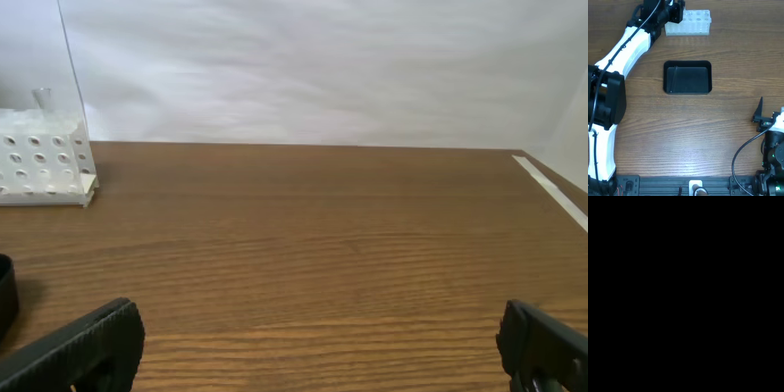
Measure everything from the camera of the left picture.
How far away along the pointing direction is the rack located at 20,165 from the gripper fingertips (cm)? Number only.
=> 28.5
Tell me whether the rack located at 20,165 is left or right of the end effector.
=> left
